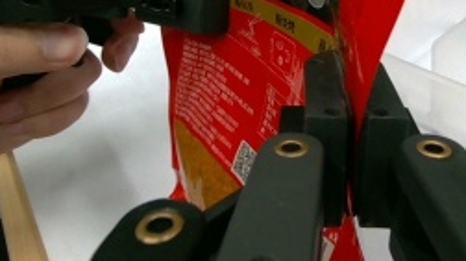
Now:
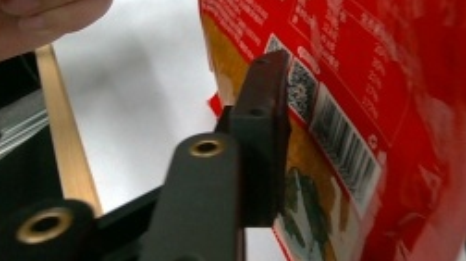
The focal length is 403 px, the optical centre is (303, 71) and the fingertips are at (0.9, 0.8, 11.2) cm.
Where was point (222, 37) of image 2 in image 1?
[194, 140]
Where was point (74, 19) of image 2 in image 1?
[53, 124]
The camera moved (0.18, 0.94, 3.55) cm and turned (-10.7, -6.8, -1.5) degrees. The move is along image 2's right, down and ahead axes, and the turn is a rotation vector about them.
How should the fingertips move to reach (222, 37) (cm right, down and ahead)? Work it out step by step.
Match in image 1: (194, 140)
Lens distortion: small
Without the rotation = (194, 140) rotated by (10.7, 6.8, 1.5) degrees = (244, 61)
Parallax in y = 61 - 37 = 24 px
Pixels from centre = 61 - 71 = -10 px
Depth = (focal length * move down - pixels from centre * move ahead) / parallax = (403 * 0.94 - (-10) * 3.55) / 24 = (378.82 - (-35.5)) / 24 = 414.32 / 24 = 17.3 cm
Right of the camera = (x - centre x) * depth / focal length = (222 - 303) * 17.3 / 403 = -3.5 cm
Down from the camera = (y - centre y) * depth / focal length = (37 - 71) * 17.3 / 403 = -1.5 cm
From the fingertips = (right, down, depth) - fingertips = (-3.5, -1.5, 17.3) - (0.9, 0.8, 11.2) = (-4.4, -2.3, 6.1) cm
Would closing now pinch that exact spot? no
